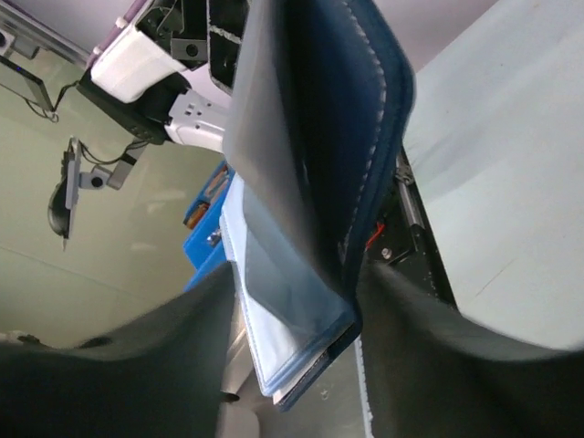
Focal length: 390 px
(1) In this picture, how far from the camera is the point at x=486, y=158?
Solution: About 47.6 cm.
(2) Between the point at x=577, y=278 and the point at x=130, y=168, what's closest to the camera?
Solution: The point at x=577, y=278.
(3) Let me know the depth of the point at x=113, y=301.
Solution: About 161.8 cm.
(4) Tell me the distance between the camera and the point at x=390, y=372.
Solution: About 11.1 cm.
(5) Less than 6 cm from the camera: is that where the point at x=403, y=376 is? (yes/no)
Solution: No.
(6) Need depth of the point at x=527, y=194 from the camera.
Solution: About 41.0 cm.
